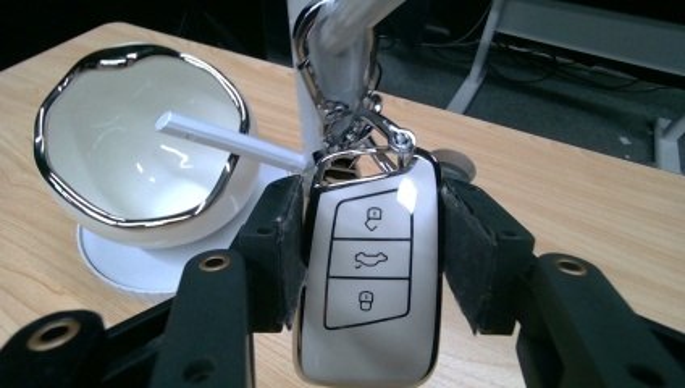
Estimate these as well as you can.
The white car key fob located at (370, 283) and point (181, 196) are 239 mm apart.
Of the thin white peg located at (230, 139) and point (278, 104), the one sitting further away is point (278, 104).
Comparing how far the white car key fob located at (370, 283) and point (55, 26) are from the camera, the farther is point (55, 26).
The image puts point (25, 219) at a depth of 290 mm.
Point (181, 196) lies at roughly 278 mm from the camera.
